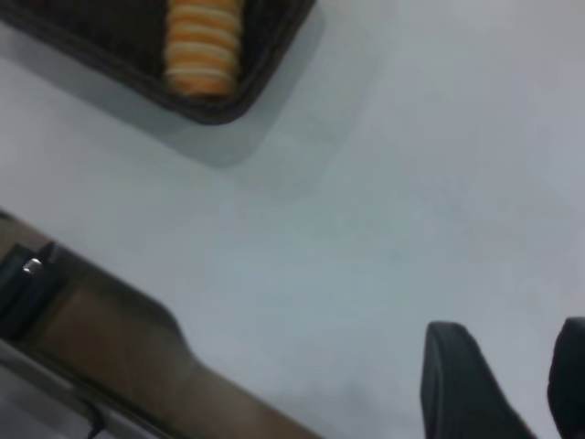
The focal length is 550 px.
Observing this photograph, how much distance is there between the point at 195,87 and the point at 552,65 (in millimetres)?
342

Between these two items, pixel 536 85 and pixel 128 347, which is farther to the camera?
pixel 128 347

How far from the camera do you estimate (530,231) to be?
49.7 centimetres

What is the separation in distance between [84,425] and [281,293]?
51.9 cm

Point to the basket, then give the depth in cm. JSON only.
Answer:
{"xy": [218, 101], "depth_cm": 40.7}

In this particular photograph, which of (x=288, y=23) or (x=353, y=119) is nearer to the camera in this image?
(x=288, y=23)

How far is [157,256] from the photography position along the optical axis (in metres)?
0.468

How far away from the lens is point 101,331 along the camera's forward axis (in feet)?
4.192

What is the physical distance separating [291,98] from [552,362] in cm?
32.0

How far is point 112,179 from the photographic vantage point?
0.481 meters

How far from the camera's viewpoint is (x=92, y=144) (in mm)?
487

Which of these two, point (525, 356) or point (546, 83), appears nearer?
point (525, 356)

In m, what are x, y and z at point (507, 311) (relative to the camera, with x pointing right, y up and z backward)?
(0.188, -0.075, -0.479)

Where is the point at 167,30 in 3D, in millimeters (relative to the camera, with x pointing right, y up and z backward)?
(-99, 161, -465)

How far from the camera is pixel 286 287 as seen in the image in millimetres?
469

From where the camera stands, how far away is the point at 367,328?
466 millimetres

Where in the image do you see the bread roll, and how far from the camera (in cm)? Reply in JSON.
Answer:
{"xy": [200, 46], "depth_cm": 45.2}

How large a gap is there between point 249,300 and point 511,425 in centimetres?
38.7

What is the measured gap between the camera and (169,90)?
403 mm
